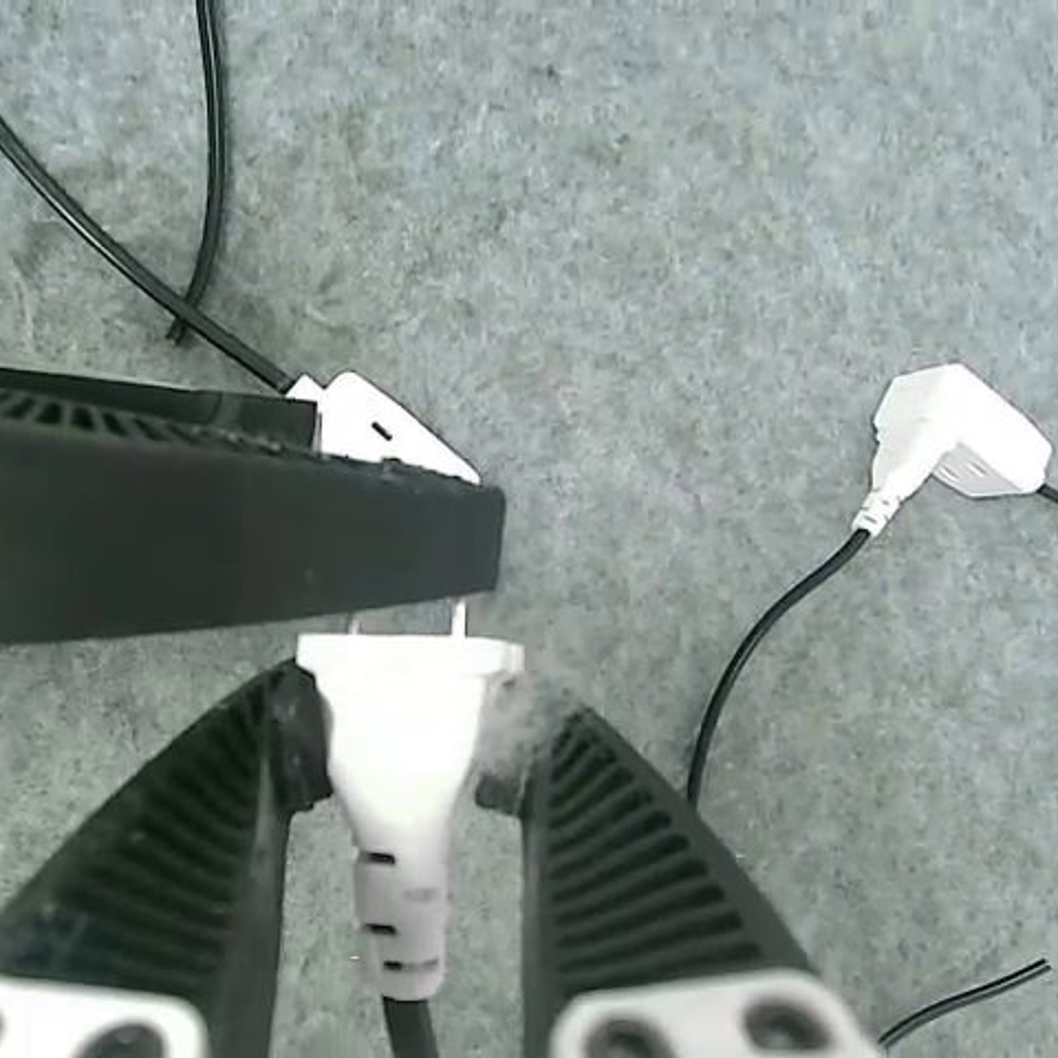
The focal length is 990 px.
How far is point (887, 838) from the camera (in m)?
0.334
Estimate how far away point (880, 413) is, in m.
0.333
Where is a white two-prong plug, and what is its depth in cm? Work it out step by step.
Location: (402, 695)
Endpoints: (409, 635), (409, 999)
Apparent size = 999 - 635 = 364 px
Physical size ≈ 4.5 cm
Distance from the camera = focal length × physical size / apparent size = 990 × 4.5 / 364 = 12.2 cm
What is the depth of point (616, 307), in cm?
31.2
